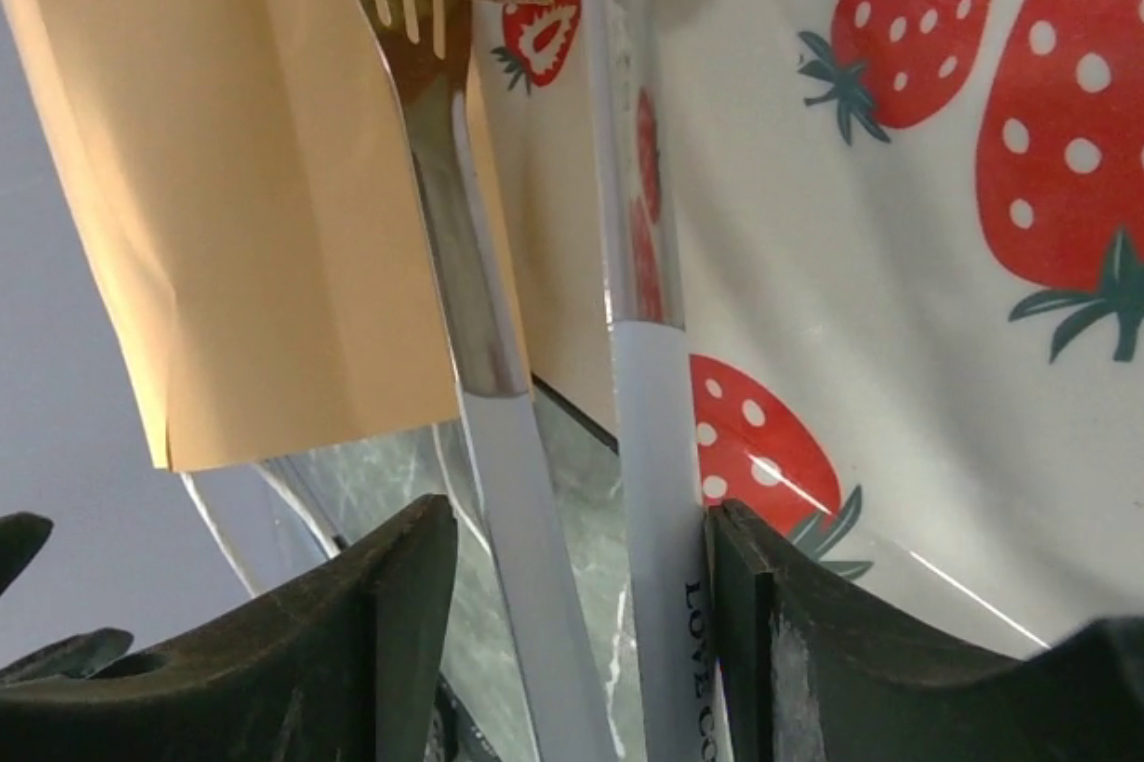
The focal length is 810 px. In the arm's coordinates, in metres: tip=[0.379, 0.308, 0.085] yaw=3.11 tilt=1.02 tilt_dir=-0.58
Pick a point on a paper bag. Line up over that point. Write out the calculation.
Paper bag: at (216, 105)
Where the gripper would land: (838, 418)
Offset right in the image ≈ -0.111 m
Offset up in the image ≈ 0.068 m
Image right, in the arm's axes = (cos(yaw), sin(yaw)) = (cos(3.11), sin(3.11)) = (-1.000, 0.032)
Image up, in the arm's axes = (-sin(yaw), cos(yaw)) = (-0.032, -1.000)
Move = offset right × image right + offset up × image up = -0.111 × (-1.000, 0.032) + 0.068 × (-0.032, -1.000) = (0.109, -0.072) m
Goal = tip + move = (0.379, 0.308) + (0.109, -0.072) = (0.488, 0.236) m
Distance to move = √(0.109² + (-0.072)²) = 0.131 m
Lined up already (within 0.02 m)? 0.131 ≥ 0.02, so no
